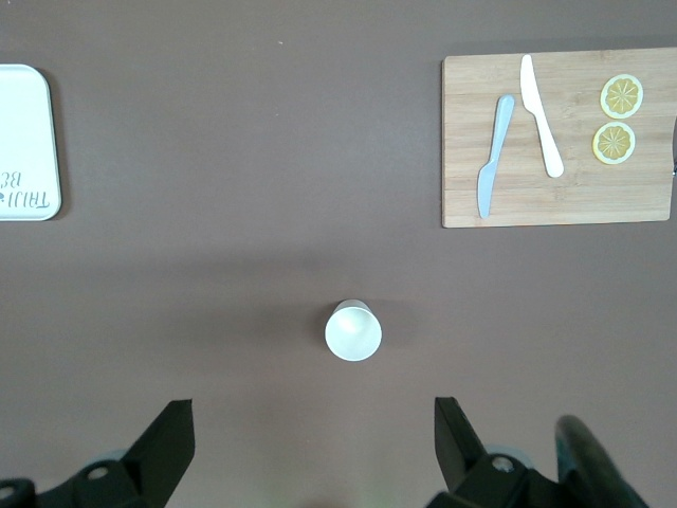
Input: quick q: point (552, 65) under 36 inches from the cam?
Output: yes
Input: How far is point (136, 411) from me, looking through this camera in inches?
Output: about 26.2 inches
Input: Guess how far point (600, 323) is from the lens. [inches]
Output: about 24.9 inches
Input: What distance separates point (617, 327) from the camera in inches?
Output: about 24.9 inches
